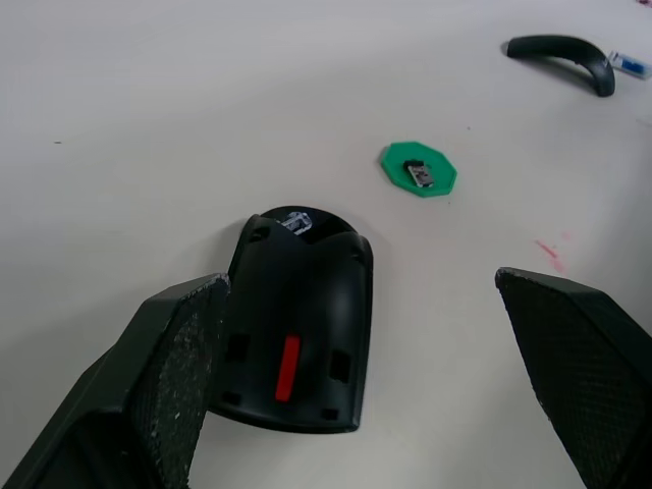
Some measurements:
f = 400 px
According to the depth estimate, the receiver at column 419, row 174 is 9.3 in from the camera.
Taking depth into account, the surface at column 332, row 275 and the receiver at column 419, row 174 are 4.3 in apart.
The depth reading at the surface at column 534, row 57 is 16.3 in.
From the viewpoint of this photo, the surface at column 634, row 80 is 16.9 in away.
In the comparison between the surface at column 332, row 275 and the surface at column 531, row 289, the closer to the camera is the surface at column 531, row 289.
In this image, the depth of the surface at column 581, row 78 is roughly 15.9 in.
